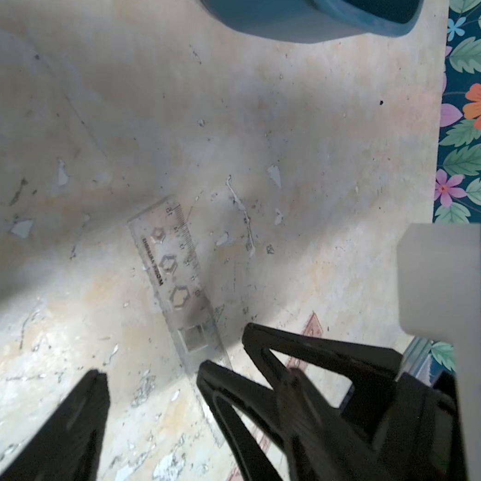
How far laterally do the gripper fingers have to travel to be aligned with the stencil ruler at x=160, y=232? Left 2.0 cm
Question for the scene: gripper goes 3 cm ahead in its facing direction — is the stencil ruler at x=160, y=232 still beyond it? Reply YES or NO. YES
